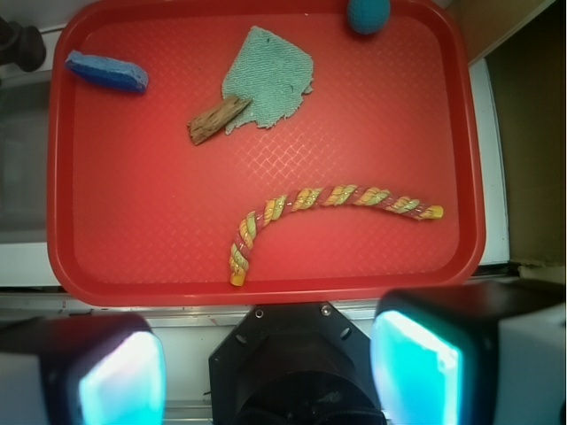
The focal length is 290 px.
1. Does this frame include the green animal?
No
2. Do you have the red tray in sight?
Yes
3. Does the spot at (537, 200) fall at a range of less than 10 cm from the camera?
No
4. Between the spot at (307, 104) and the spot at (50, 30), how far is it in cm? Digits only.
28.3
